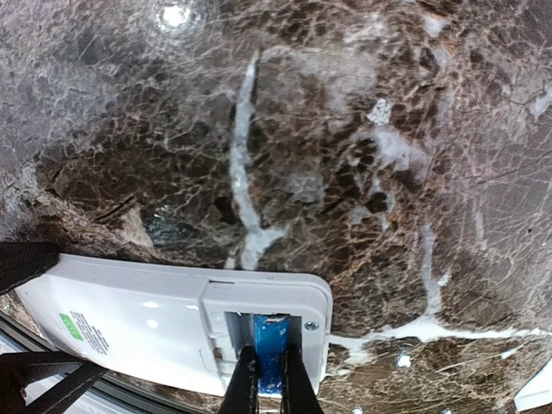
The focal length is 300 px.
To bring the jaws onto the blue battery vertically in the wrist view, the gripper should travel 2.3 centimeters up.
